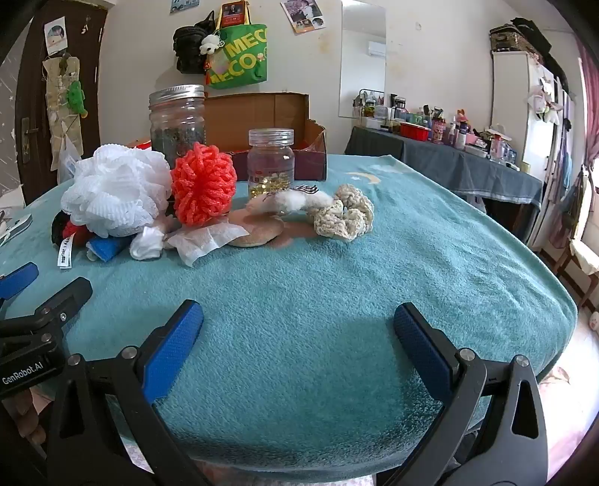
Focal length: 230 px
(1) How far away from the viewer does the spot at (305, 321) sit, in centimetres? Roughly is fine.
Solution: ~11 centimetres
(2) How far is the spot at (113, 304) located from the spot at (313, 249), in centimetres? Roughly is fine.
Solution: ~14 centimetres
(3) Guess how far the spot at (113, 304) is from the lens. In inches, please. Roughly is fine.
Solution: ~4 inches
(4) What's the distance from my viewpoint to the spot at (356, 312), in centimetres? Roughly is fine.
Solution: ~11 centimetres
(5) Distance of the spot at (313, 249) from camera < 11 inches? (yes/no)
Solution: yes
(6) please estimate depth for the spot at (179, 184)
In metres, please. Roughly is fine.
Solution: ~0.14 metres
